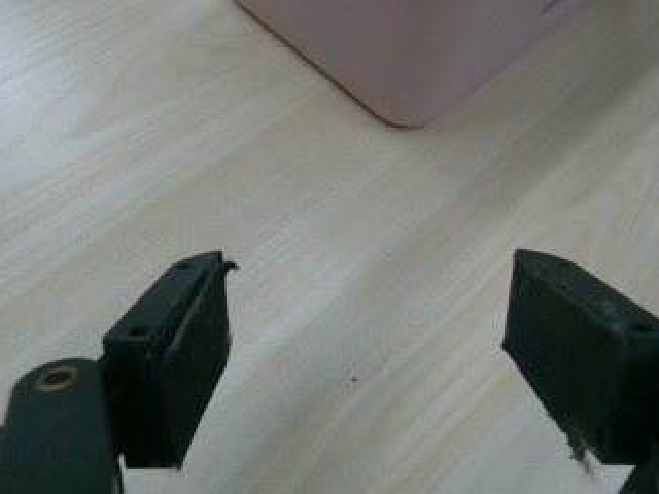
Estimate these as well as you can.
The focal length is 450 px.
distance camera the spot at (248, 274)
(in meters) Leave out the unit.
Answer:
0.169
Camera-to-spot at (501, 332) range (meters)? Leave out the unit.
Answer:
0.162
Need the closer of the spot at (357, 79) and the spot at (390, 427) to the camera.
Answer:
spot at (390, 427)
Say whether the spot at (653, 326) is located less than 0.04 m from the camera that shot this.
Answer:
no
What is the distance between the camera and the spot at (534, 427) (meters)? Leave out the unit.
Answer:
0.148
Work out how far the spot at (610, 202) is from the camera's viewpoint. (in meters) Leave out the unit.
Answer:
0.191
Compute the norm of the vector from the spot at (501, 332) to the spot at (390, 427). (in meters) Leave out the unit.
Answer:
0.054
